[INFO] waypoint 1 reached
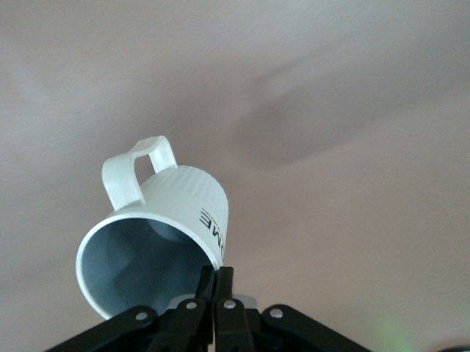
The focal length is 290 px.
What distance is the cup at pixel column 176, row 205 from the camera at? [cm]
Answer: The camera is 16.1cm from the cup at pixel column 176, row 205.
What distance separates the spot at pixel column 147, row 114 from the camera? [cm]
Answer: The depth is 33.0cm.
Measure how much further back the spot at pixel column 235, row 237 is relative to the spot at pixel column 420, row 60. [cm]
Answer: The spot at pixel column 235, row 237 sits 10.8cm further back.
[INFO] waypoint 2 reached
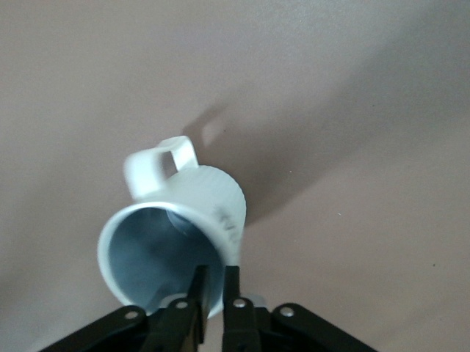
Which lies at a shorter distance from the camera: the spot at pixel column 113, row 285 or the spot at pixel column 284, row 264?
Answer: The spot at pixel column 113, row 285 sits closer.
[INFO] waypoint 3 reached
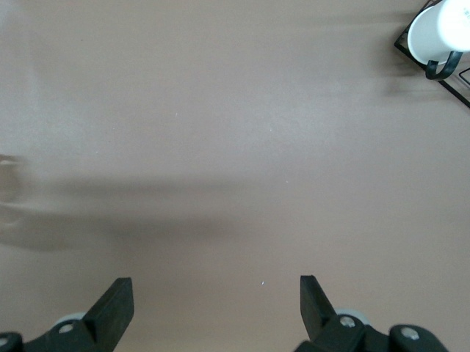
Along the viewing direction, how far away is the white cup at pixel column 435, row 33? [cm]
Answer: 42.9cm from the camera.
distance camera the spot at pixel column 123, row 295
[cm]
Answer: Depth: 13.7cm.
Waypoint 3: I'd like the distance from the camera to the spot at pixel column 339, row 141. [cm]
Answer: Close to 56.9cm.
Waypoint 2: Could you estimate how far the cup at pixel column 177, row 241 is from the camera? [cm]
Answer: 23.3cm or so.
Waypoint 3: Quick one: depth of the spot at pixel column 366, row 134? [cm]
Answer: Close to 56.4cm.
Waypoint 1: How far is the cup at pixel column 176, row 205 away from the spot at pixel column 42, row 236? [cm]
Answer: They're about 35.6cm apart.
